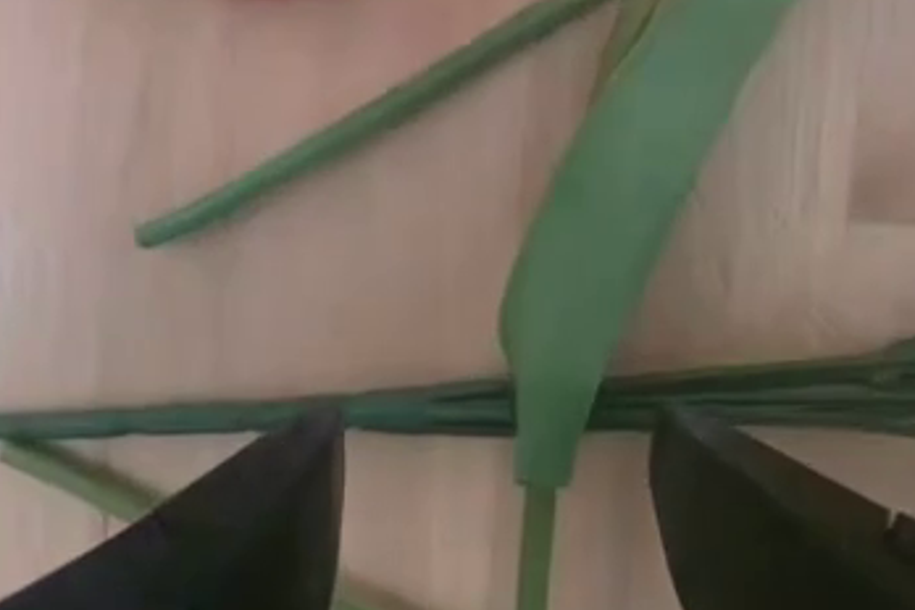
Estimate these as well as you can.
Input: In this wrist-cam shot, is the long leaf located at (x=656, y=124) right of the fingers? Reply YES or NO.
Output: YES.
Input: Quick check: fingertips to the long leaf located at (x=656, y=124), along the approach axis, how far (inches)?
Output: Roughly 0.7 inches.
